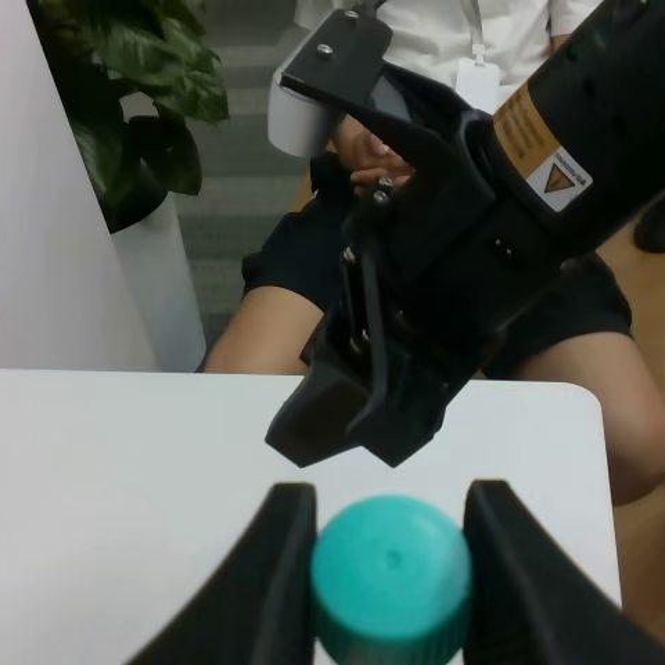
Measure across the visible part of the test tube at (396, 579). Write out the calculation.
Physical size ≈ 2.0 cm
Edges: (311, 579), (470, 579)
Size in pixels = 470 − 311 = 159 px
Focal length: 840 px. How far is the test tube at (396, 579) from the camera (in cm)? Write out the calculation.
Distance = focal length × physical size / size in pixels = 840 × 2.0 / 159 = 10.6 cm
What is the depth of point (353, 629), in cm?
10.0
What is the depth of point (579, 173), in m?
0.251
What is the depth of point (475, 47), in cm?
114.9
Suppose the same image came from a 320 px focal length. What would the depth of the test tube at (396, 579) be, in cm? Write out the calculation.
Distance = focal length × physical size / size in pixels = 320 × 2.0 / 159 = 4.0 cm
